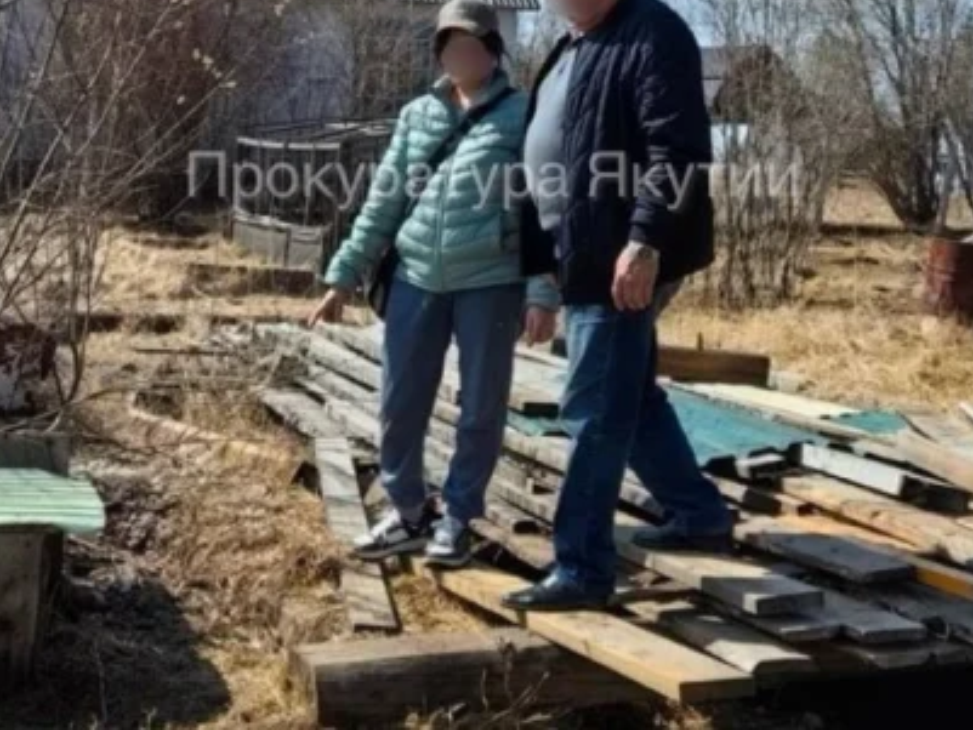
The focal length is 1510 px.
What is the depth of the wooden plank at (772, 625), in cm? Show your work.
Opposite edges: (718, 610), (840, 632)
Actual size ≈ 31.2 cm
Apparent size = √((840 − 718)² + (632 − 610)²) = 124 px
Distance = focal length × actual size ÷ apparent size = 1510 × 31.2 ÷ 124 = 379.9 cm
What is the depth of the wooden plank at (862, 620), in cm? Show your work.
Opposite edges: (822, 595), (927, 637)
Actual size ≈ 28.8 cm
Apparent size = √((927 − 822)² + (637 − 595)²) = 113 px
Distance = focal length × actual size ÷ apparent size = 1510 × 28.8 ÷ 113 = 384.8 cm
